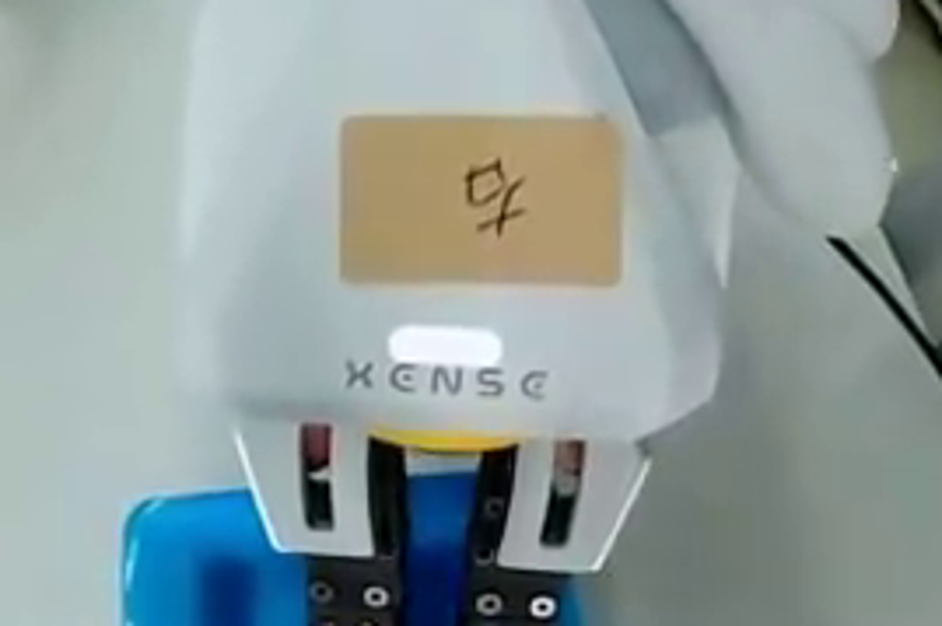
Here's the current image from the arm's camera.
Prompt: How about the tan rectangular paper sticker, does it exceed 3.2 cm across?
A) No B) Yes
Response: A

Prompt: length the tan rectangular paper sticker please
A) 1.5 cm B) 0.9 cm C) 2.5 cm
Response: C

